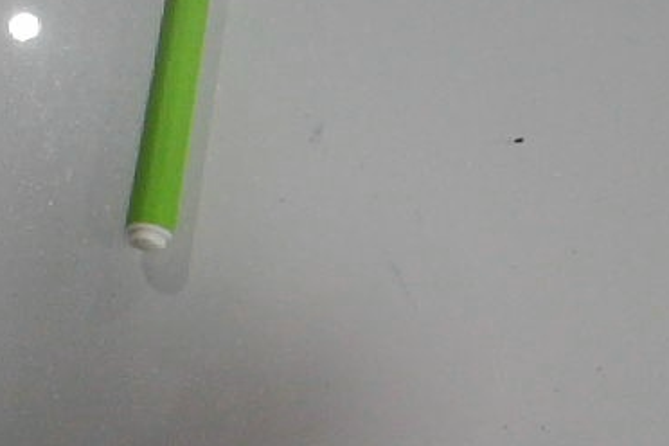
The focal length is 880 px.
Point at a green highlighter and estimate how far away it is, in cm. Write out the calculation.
Location: (159, 180)
Opposite edges: (153, 80), (197, 88)
Size in the image = sqrt((197 - 153)**2 + (88 - 80)**2) = 45 px
True size ~ 1.5 cm
Distance = focal length * true size / size in the image = 880 * 1.5 / 45 = 29.3 cm
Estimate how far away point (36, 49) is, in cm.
31.0
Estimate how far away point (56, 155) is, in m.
0.300
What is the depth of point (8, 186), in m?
0.296
